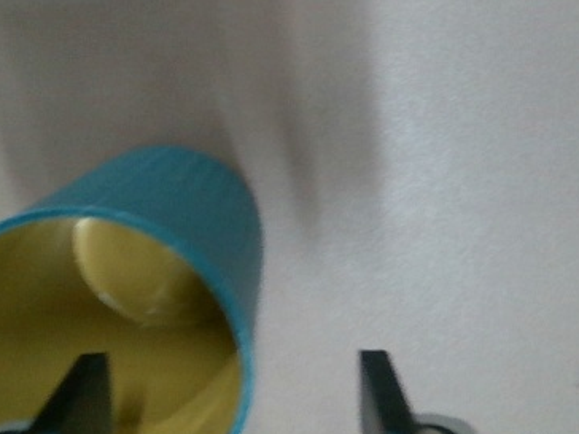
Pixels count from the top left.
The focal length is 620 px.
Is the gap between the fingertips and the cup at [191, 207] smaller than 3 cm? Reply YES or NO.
NO
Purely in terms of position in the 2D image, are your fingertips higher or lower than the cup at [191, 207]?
lower
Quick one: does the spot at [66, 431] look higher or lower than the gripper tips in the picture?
lower
